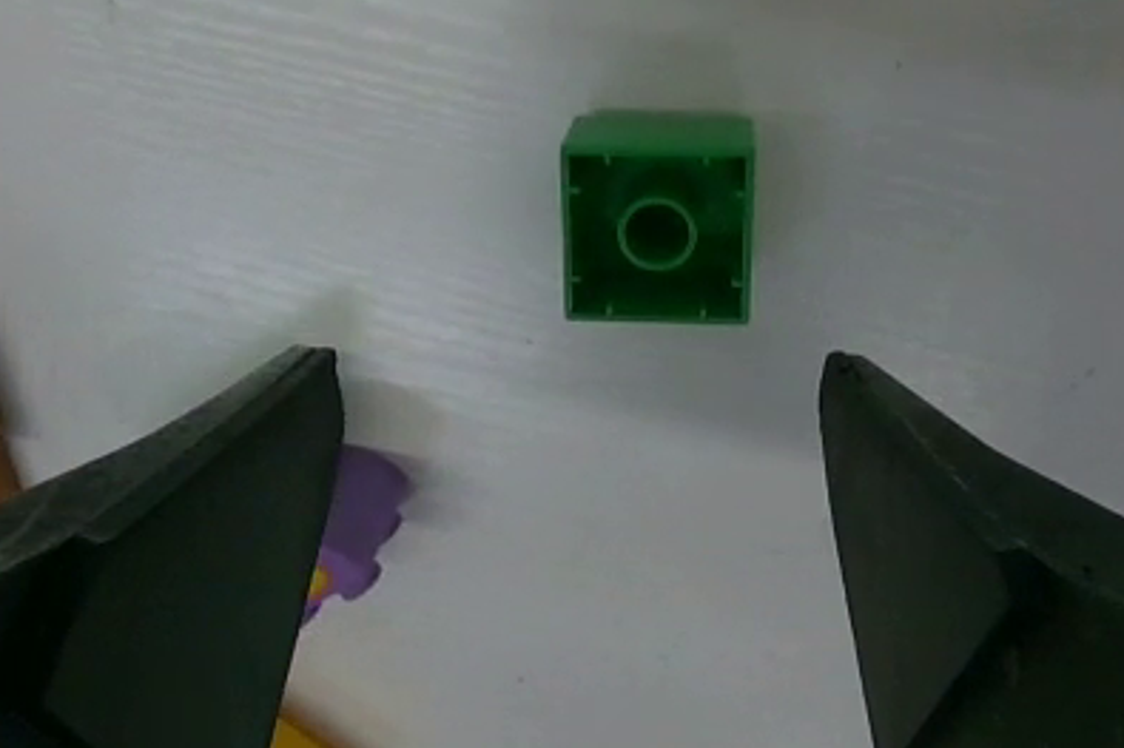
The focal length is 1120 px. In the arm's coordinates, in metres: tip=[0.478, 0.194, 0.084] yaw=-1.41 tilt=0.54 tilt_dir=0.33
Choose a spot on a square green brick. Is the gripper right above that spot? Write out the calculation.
Square green brick: pixel (658, 214)
Where the gripper would land: (615, 254)
Error right in the image ≈ 0.007 m
Error up in the image ≈ 0.007 m
Image right, in the arm's axes = (cos(yaw), sin(yaw)) = (cos(-1.41), sin(-1.41)) = (0.160, -0.987)
Image up, in the arm's axes = (-sin(yaw), cos(yaw)) = (0.987, 0.160)
Move = error right · image right + error up · image up = 0.007 · (0.160, -0.987) + 0.007 · (0.987, 0.160) = (0.008, -0.006) m
Target = tip + move = (0.478, 0.194) + (0.008, -0.006) = (0.486, 0.188) m
Distance to move = √(0.008² + (-0.006)²) = 0.010 m
Lined up (within 0.02 m)? 0.010 < 0.02, so yes
